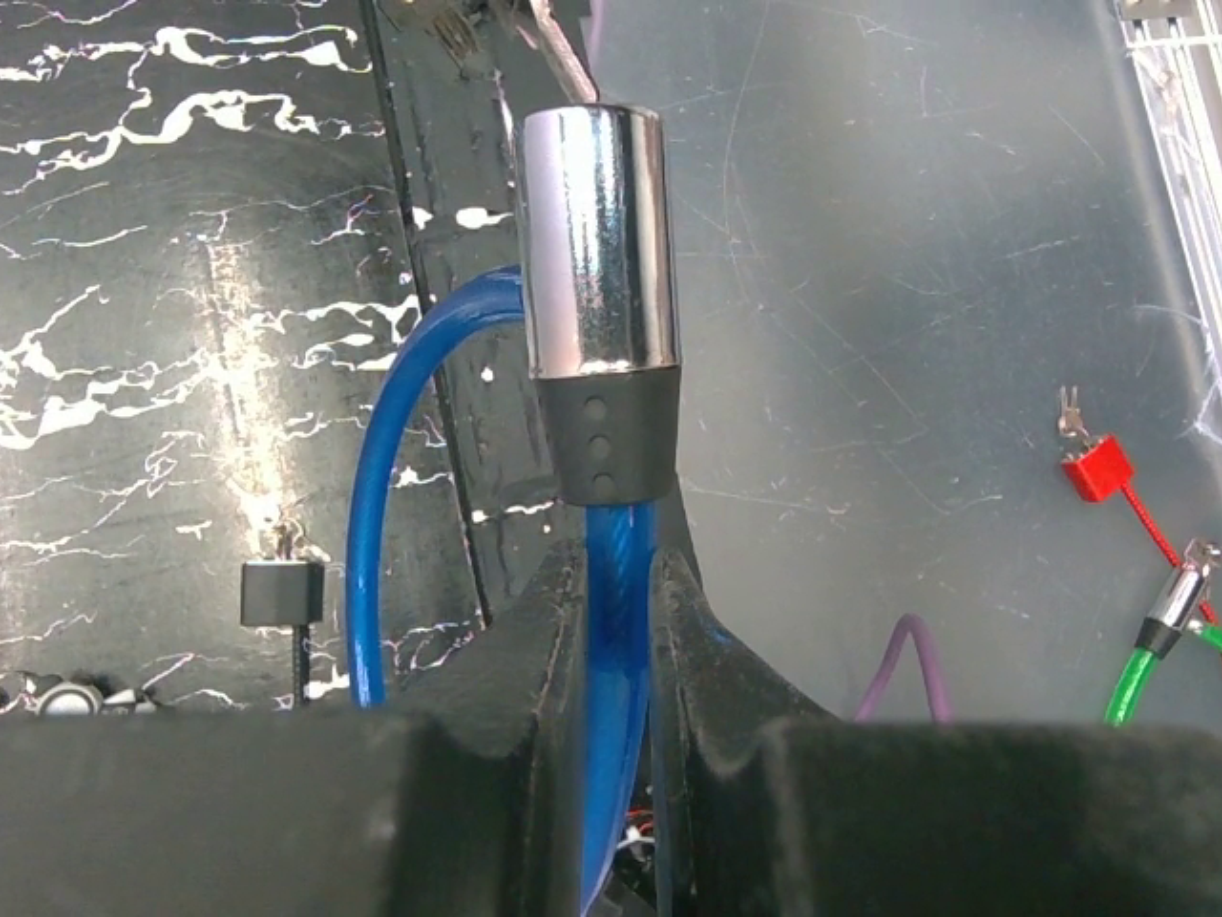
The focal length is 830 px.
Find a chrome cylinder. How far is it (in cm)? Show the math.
Location: (596, 258)
Edge pixels: (585, 106), (605, 373)
Apparent span = √((605 - 585)² + (373 - 106)²) = 268 px
Actual span ≈ 3.8 cm
Distance = focal length × actual span / apparent span = 830 × 3.8 / 268 = 11.8 cm
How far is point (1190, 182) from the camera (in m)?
0.570
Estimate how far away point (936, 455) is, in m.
0.504
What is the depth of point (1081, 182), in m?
0.550
